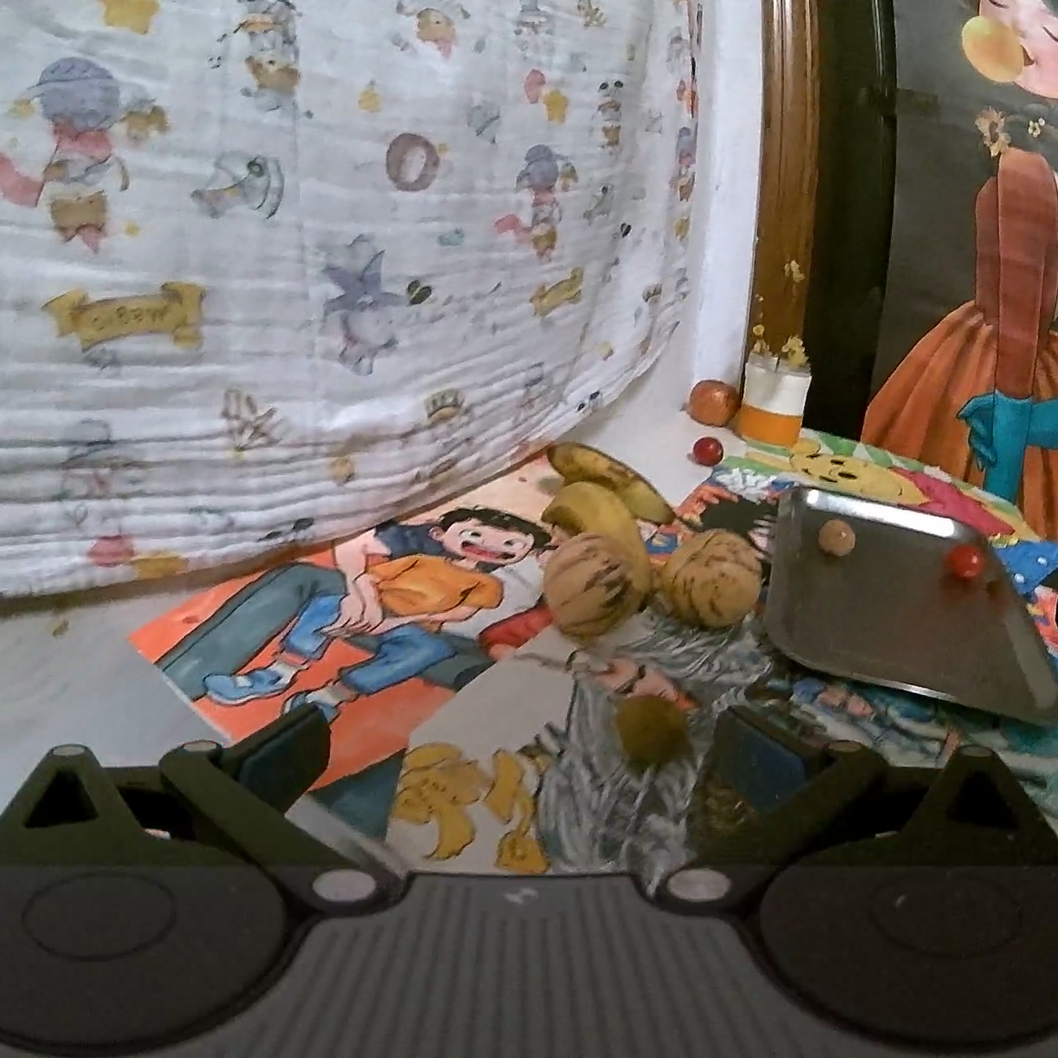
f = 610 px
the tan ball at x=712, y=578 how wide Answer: 5.6 cm.
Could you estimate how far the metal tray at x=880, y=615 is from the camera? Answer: 34.7 cm.
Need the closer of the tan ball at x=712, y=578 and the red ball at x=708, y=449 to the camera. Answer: The tan ball.
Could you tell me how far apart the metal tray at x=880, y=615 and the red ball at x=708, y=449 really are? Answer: 29.0 cm.
